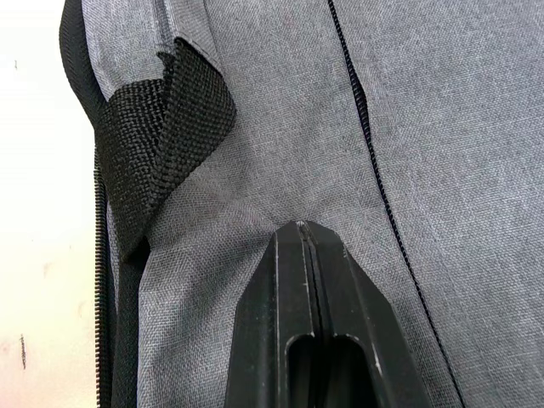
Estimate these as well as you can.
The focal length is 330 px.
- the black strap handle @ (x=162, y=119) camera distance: 8.3cm
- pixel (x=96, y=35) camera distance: 10.3cm
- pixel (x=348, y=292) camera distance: 6.6cm
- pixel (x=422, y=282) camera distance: 8.9cm
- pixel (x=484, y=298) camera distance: 8.6cm
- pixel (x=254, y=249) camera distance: 9.7cm
